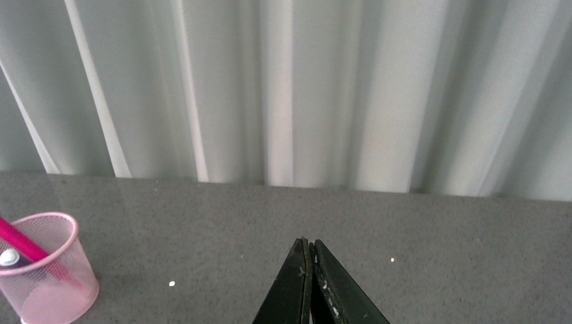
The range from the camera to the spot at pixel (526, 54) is 0.465 m.
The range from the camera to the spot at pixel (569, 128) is 0.534 m.
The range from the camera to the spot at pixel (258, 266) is 0.428 m.
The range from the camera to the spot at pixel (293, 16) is 0.456 m.
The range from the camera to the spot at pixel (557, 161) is 0.562 m.
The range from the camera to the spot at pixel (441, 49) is 0.487 m.
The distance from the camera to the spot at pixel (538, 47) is 0.460 m.
